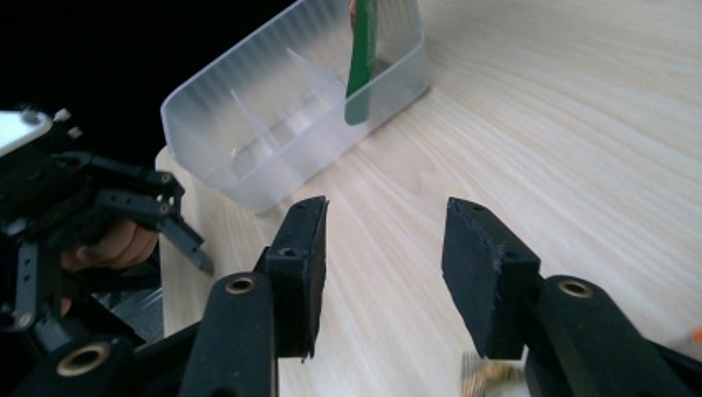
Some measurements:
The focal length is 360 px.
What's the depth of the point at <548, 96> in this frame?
about 28.1 cm

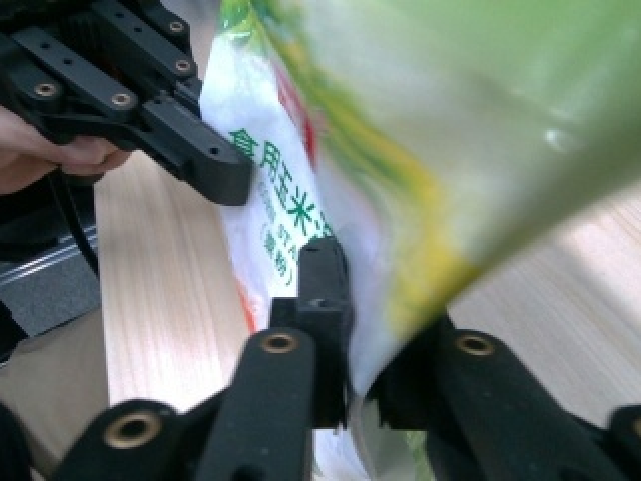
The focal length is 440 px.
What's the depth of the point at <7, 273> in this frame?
about 119.0 cm

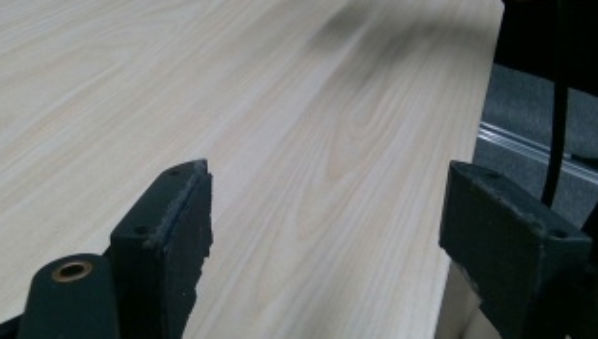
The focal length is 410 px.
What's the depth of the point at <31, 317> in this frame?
about 5.7 cm

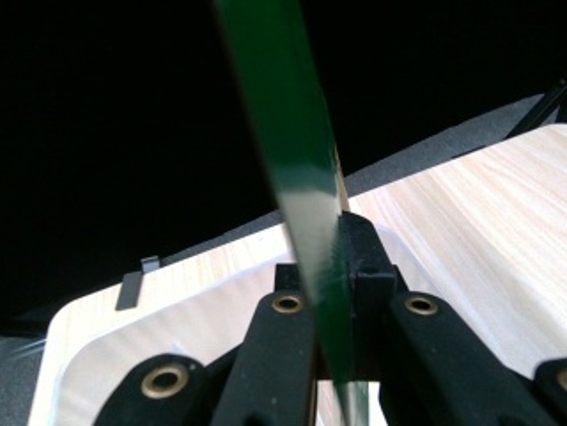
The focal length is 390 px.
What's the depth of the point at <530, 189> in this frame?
about 37.4 cm

